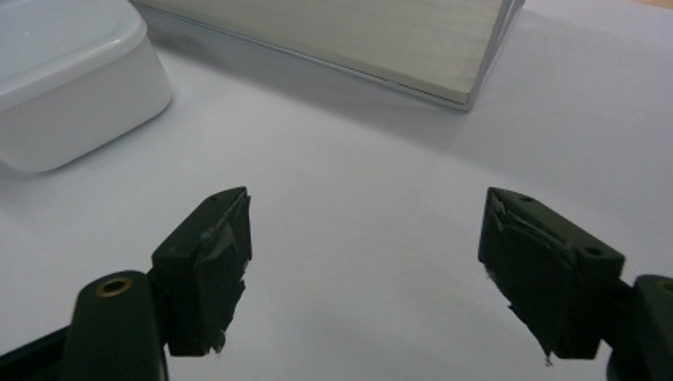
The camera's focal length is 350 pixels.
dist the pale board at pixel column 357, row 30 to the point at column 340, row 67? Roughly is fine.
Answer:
Approx. 0.04 meters.
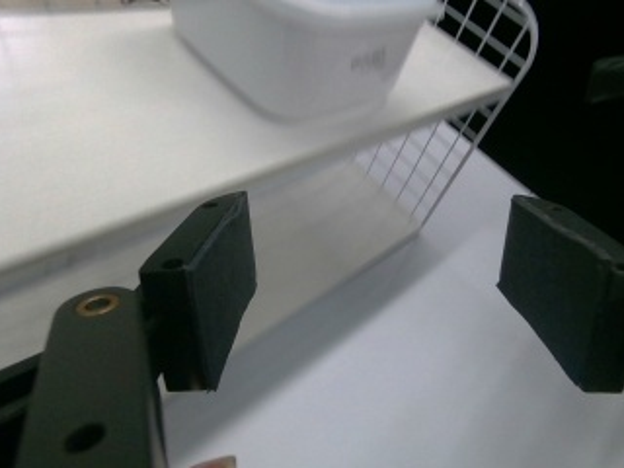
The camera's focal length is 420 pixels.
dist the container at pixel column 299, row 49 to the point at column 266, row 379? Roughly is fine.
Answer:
Approx. 0.24 meters.
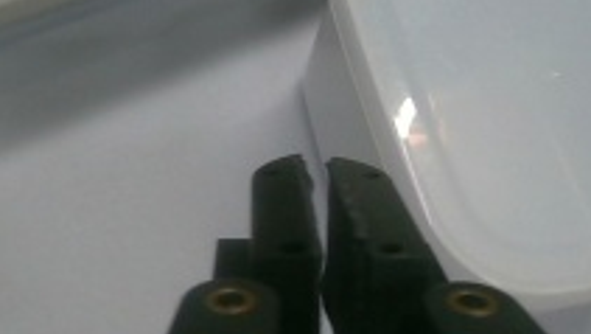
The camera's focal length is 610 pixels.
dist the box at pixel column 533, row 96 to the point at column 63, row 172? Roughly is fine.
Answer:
Approx. 0.14 meters.
